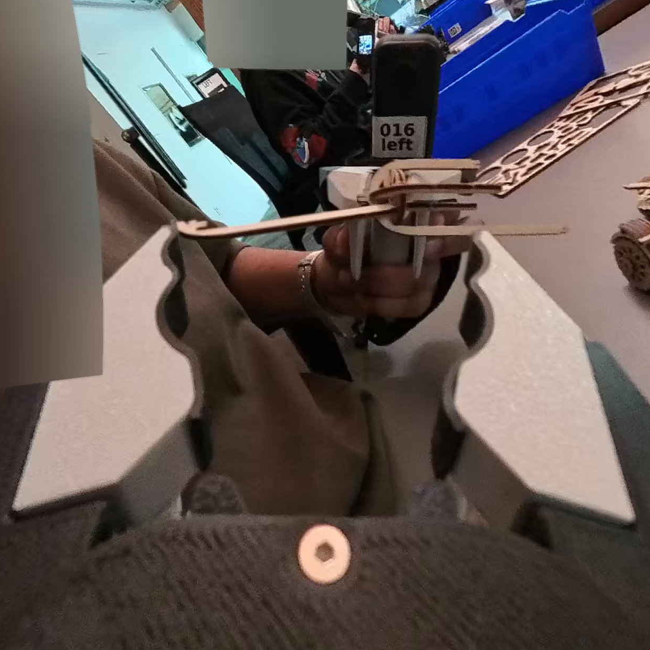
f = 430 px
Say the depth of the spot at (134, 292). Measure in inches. 3.9 inches.
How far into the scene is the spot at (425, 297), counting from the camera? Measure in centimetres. 27.0 centimetres.
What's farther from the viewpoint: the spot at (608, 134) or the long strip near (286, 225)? The spot at (608, 134).
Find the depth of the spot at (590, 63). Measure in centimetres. 49.2 centimetres.
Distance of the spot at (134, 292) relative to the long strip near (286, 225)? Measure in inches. 2.6 inches.
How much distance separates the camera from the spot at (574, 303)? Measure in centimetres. 28.3 centimetres.
